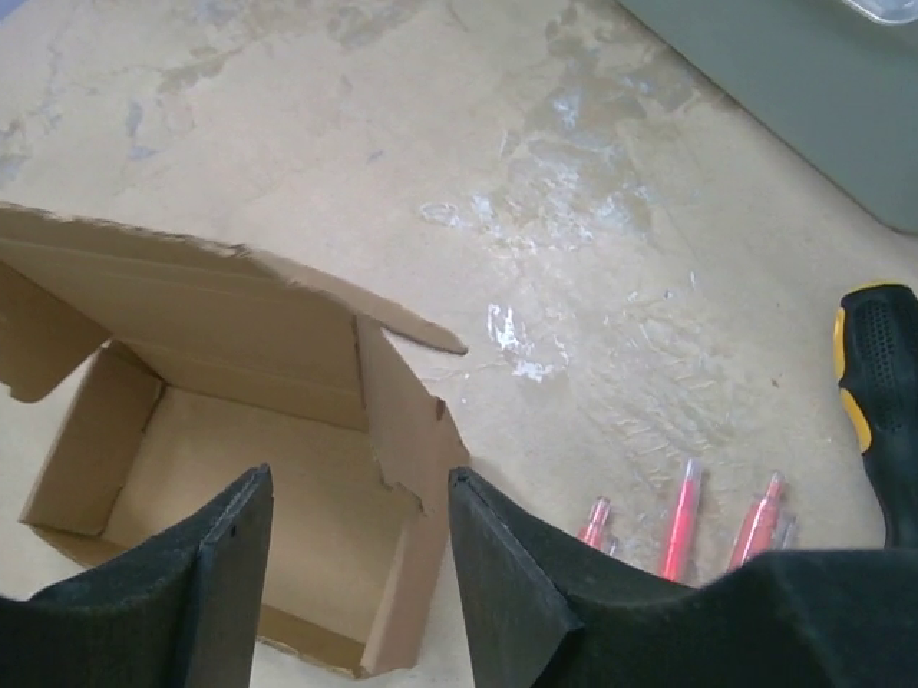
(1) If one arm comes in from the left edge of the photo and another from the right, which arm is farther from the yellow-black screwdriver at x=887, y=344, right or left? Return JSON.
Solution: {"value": "left"}
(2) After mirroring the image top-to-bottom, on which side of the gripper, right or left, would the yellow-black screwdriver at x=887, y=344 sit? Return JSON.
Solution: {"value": "right"}
